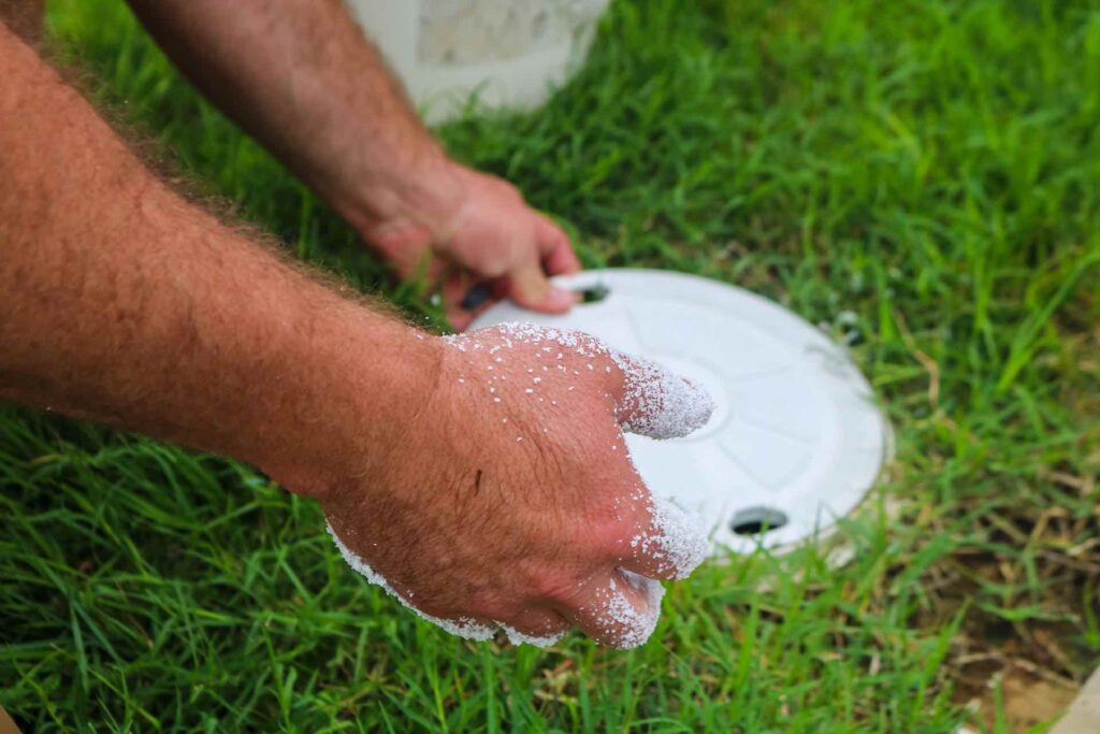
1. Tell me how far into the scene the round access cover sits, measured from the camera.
98.0 cm
